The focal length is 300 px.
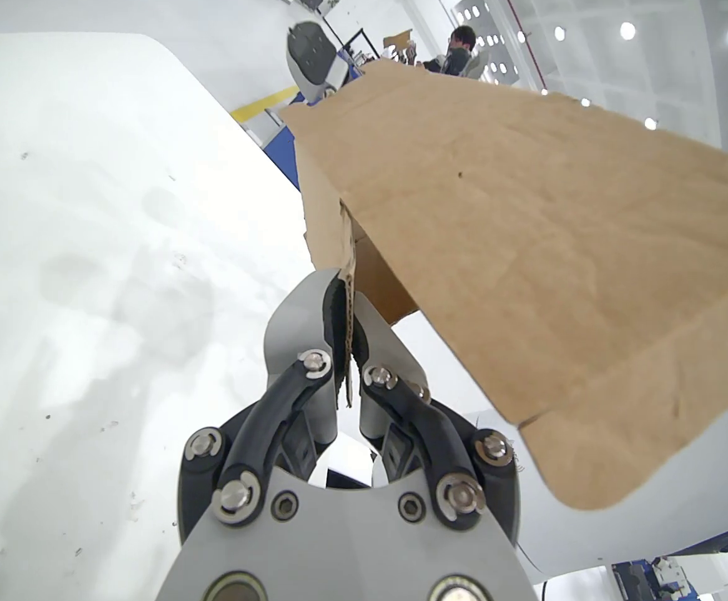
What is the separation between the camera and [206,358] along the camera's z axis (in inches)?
12.05

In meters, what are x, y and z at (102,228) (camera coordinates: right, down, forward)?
(-0.261, -0.072, 0.273)

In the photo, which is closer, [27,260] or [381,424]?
[381,424]

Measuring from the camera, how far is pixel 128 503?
0.197 meters

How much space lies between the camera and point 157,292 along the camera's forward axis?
29.3 centimetres

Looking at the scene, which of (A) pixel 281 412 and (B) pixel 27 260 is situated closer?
(A) pixel 281 412

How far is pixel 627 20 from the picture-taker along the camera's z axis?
14.566 ft

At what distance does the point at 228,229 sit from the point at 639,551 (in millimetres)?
630

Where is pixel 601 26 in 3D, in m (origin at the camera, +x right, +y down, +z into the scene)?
(4.117, -4.718, 4.788)

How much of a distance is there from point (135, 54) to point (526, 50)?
815.1 cm

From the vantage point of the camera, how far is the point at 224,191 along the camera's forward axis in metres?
0.463

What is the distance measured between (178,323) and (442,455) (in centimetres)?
31.0

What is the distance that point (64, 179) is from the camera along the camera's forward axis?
0.261 m

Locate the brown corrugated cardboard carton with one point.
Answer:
(520, 242)

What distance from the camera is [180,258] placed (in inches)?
13.25

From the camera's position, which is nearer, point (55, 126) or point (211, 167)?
point (55, 126)

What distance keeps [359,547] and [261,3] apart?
6463 millimetres

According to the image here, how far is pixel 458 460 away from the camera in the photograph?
0.220ft
